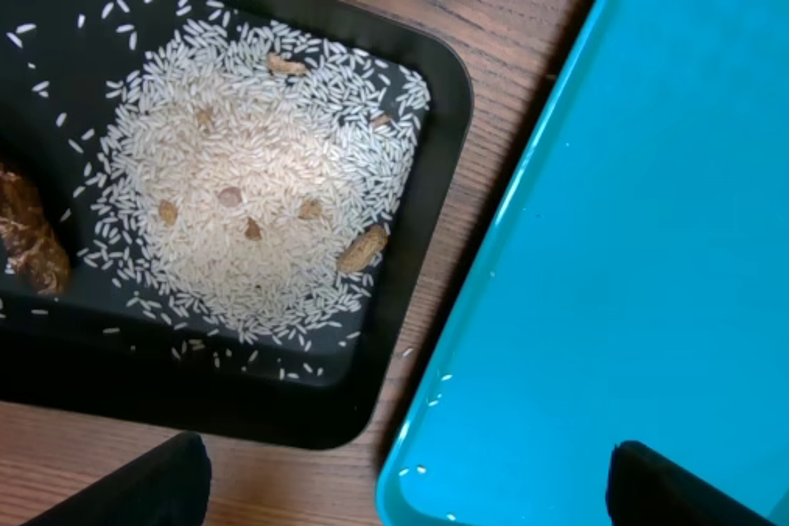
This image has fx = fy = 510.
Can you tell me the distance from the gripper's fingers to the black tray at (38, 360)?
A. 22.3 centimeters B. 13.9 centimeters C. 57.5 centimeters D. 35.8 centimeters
A. 22.3 centimeters
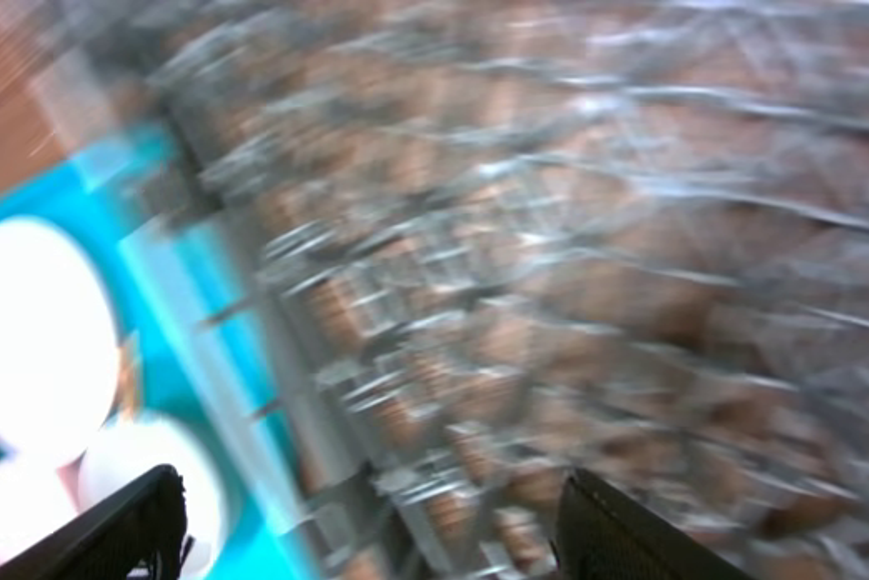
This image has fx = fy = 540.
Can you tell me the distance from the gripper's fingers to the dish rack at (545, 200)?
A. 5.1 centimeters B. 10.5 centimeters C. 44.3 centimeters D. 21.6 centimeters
D. 21.6 centimeters
